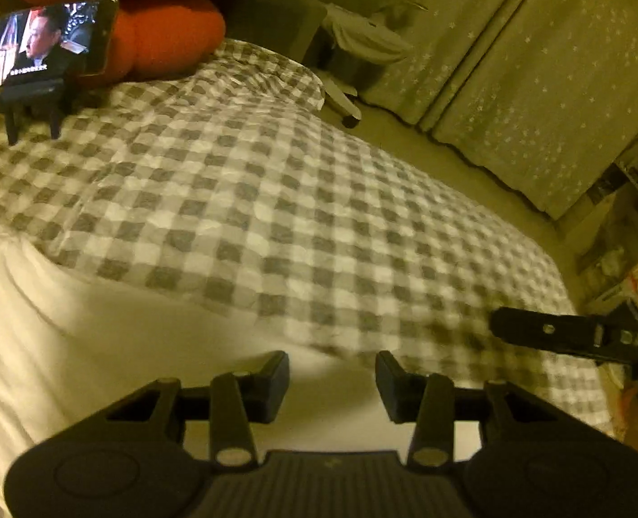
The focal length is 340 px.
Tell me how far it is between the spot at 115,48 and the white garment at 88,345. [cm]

31.3

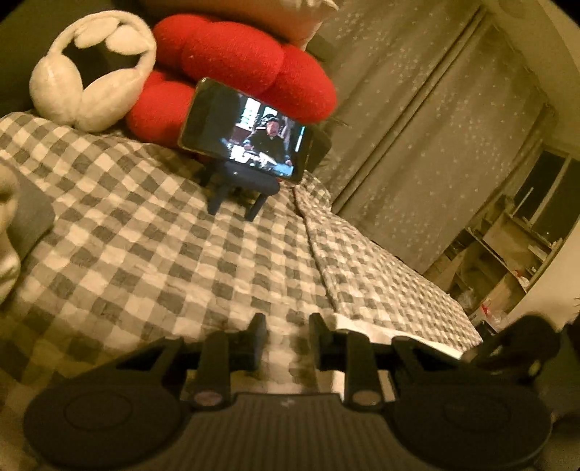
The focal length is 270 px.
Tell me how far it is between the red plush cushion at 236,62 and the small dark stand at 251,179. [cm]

16.4

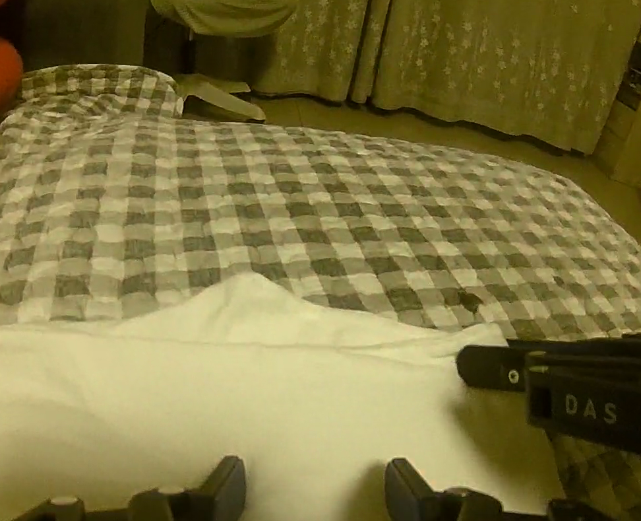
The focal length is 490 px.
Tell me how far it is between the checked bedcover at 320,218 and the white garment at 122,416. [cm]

19.5

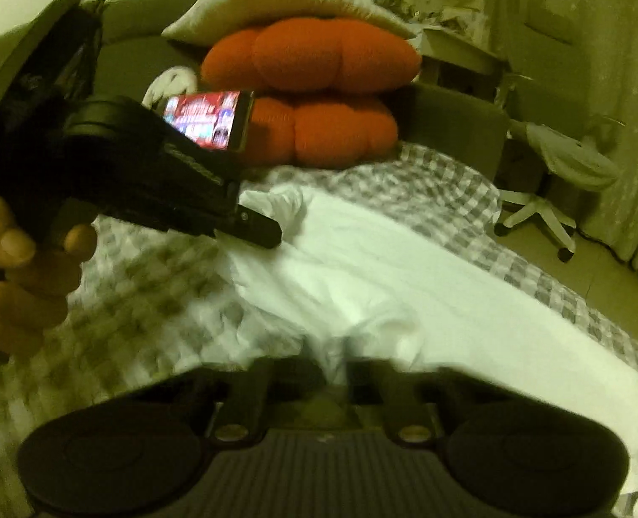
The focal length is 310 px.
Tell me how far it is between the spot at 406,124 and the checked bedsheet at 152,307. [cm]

52.0

